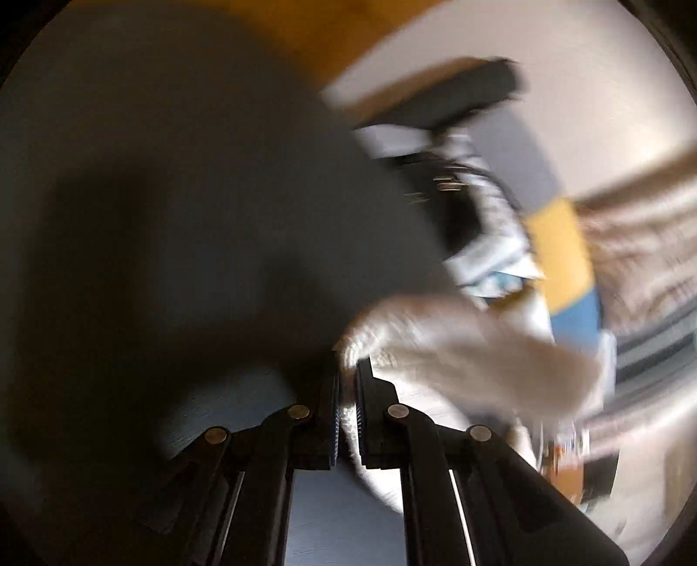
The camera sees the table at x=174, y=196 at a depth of 152 millimetres.
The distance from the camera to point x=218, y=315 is 150 millimetres.
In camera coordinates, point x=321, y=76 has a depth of 931 millimetres.
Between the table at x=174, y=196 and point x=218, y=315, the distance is 91 millimetres.
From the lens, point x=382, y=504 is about 171 millimetres away.
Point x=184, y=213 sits 154 millimetres from the camera.
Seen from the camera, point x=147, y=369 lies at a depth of 109 millimetres.
